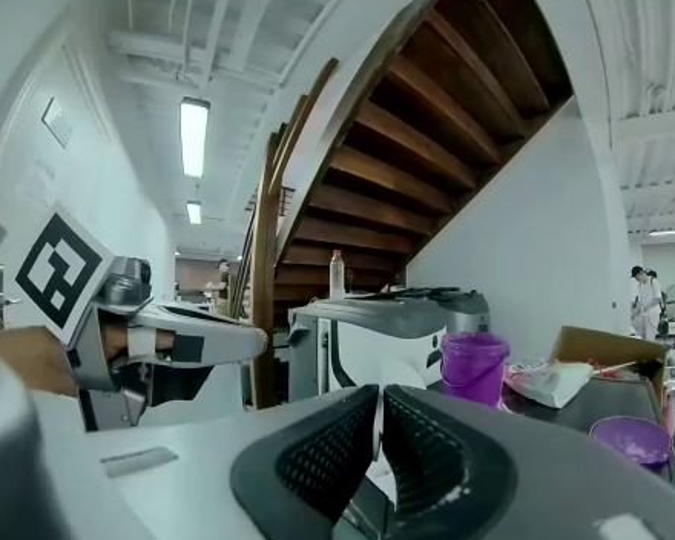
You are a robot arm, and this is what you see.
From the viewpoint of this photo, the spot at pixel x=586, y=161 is 882 mm away.
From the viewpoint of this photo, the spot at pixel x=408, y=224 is 1736 mm away.
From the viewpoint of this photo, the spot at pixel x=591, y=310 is 880 mm away.
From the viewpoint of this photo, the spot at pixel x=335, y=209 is 1426 mm away.
